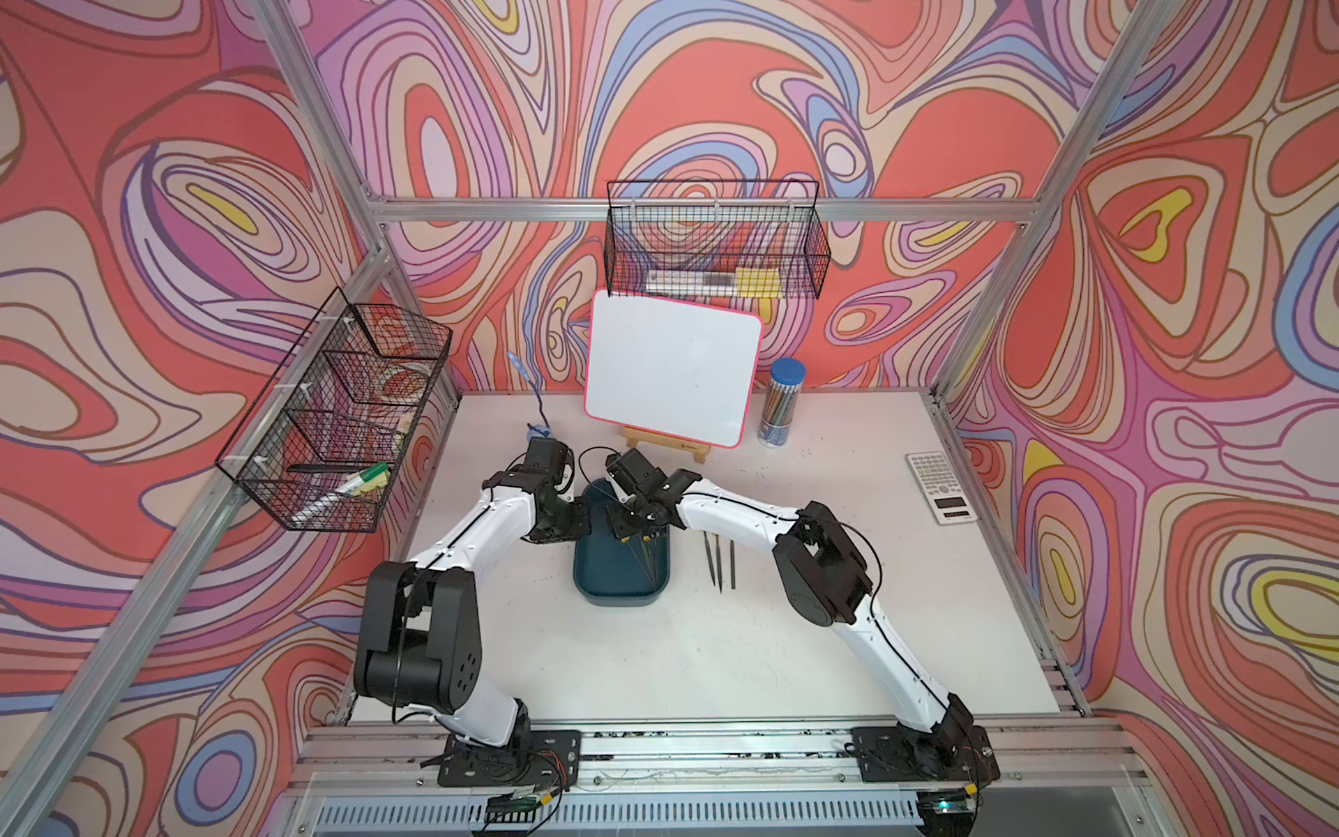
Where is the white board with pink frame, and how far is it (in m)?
(694, 379), 1.020 m
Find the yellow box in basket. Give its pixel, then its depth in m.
(749, 287), 0.844 m
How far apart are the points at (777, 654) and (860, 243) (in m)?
0.773
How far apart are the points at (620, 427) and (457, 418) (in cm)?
39.7
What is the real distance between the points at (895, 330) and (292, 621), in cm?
123.8
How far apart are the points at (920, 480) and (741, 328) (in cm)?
48.8
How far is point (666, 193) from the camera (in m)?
0.916
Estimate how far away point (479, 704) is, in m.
0.563
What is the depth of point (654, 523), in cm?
75.9
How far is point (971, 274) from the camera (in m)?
1.034
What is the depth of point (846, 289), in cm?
105.7
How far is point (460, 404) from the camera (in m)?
1.224
